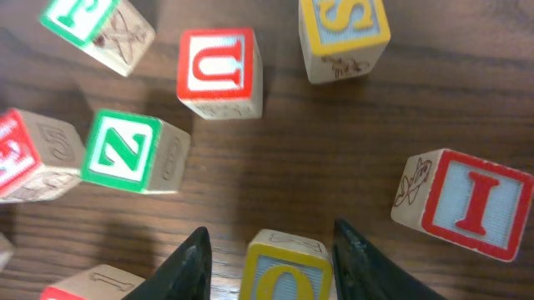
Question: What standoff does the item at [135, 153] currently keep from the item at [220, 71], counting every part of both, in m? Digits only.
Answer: 0.010

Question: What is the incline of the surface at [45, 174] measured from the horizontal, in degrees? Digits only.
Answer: 89

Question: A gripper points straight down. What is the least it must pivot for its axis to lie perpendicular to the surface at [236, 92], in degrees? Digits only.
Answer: 4

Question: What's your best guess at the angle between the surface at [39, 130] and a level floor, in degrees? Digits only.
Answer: 89

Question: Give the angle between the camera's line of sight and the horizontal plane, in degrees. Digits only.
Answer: 80

